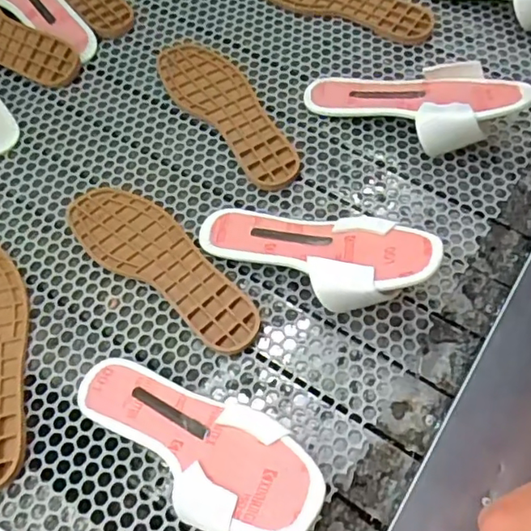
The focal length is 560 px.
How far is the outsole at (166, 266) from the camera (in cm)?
59.4
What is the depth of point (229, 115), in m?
0.675
